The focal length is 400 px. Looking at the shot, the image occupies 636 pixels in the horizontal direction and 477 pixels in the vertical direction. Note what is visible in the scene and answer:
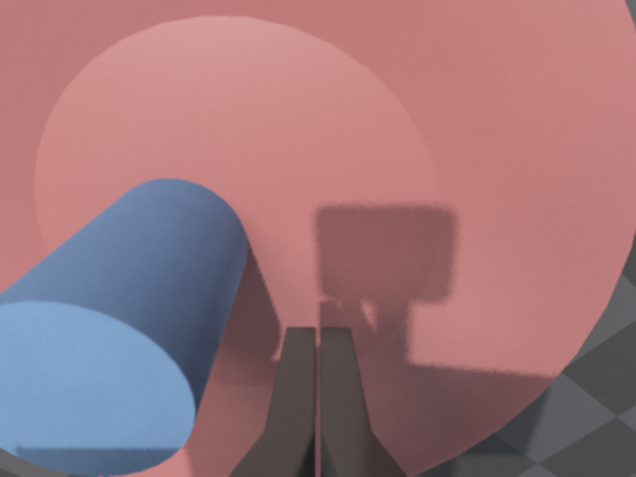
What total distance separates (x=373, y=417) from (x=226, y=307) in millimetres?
94

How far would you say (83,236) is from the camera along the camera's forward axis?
9.4 centimetres

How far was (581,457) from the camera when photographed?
0.199 metres

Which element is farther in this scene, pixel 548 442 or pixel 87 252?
pixel 548 442

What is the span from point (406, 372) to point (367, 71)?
0.113m

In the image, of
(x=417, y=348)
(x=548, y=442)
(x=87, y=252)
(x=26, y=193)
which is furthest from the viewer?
(x=548, y=442)

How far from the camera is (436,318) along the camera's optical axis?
152 millimetres

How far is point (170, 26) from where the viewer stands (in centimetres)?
11.1

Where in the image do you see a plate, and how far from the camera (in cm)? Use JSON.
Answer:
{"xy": [347, 185], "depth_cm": 13.2}

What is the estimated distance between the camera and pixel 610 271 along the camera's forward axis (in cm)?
12.4

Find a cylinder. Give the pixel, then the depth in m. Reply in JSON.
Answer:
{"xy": [119, 332], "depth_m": 0.073}

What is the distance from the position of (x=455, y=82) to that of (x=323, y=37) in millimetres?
39

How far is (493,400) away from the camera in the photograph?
152 mm

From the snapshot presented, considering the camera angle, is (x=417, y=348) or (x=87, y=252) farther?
(x=417, y=348)

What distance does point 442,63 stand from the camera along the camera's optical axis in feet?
0.363

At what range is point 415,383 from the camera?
161 millimetres

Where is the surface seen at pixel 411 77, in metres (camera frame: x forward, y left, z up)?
(0.115, -0.027, 0.046)

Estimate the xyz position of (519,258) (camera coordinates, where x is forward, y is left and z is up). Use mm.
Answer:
(133, -67, -7)

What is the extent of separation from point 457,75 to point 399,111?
0.061 ft
